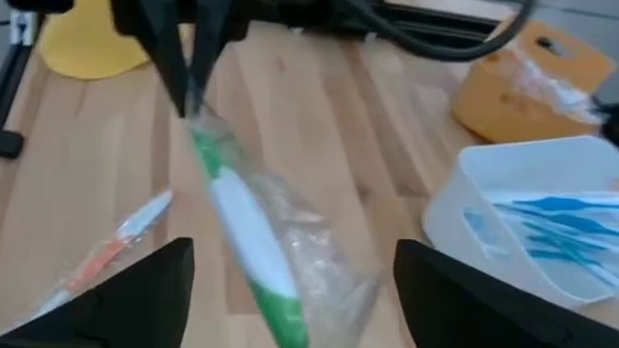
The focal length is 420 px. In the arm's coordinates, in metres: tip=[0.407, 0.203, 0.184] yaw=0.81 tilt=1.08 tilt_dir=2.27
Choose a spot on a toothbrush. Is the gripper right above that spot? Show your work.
Toothbrush: at (251, 236)
Going straight down, the gripper lands: below the image
Gap right in the image: about -0.013 m
Gap up in the image: about 0.002 m
Image right, in the arm's axes = (cos(yaw), sin(yaw)) = (cos(0.81), sin(0.81)) = (0.689, 0.724)
Image up, in the arm's axes = (-sin(yaw), cos(yaw)) = (-0.724, 0.689)
Move = gap right * image right + gap up * image up = -0.013 * (0.689, 0.724) + 0.002 * (-0.724, 0.689) = (-0.010, -0.008) m
Target = tip + move = (0.407, 0.203) + (-0.010, -0.008) = (0.397, 0.195) m
Distance to move = sqrt((-0.010)^2 + (-0.008)^2) = 0.013 m
Lined up (within 0.02 m)? 0.013 < 0.02, so yes
